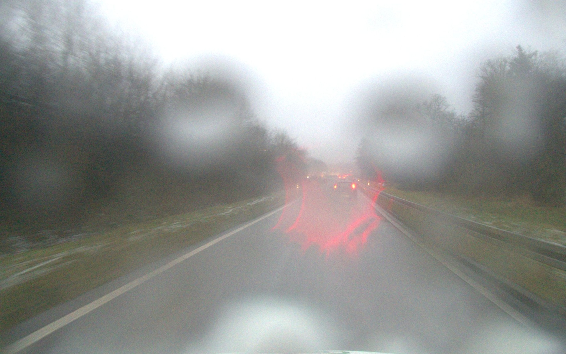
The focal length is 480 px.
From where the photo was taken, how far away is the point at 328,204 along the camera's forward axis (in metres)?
29.4

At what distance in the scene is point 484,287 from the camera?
7.29 meters

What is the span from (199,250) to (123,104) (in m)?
12.7

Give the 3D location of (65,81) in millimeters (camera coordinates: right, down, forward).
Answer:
(-7847, -3119, 16774)

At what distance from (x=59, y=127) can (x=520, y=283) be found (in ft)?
55.2

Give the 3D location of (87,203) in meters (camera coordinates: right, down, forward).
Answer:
(-8.40, 1.15, 19.96)

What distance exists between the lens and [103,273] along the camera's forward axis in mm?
8005

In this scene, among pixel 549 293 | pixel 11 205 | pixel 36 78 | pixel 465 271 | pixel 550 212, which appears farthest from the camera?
pixel 550 212

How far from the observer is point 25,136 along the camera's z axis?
15385 mm

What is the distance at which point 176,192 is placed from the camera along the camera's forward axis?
30.0m

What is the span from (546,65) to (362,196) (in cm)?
1231

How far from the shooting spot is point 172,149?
29.2 meters

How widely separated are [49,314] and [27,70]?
507 inches

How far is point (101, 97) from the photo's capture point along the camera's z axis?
2230cm

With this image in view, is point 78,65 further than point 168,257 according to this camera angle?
Yes

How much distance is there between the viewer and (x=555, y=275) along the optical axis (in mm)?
7382

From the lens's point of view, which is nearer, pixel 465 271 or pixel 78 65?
pixel 465 271

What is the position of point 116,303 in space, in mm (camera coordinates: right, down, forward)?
(-2202, 1582, 6124)

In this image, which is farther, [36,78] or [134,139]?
[134,139]

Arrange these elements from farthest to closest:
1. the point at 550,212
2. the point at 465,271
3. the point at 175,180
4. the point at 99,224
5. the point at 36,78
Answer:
1. the point at 175,180
2. the point at 550,212
3. the point at 99,224
4. the point at 36,78
5. the point at 465,271

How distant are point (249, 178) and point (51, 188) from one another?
109ft

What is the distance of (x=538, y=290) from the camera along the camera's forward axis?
6774mm

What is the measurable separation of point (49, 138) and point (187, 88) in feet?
67.1
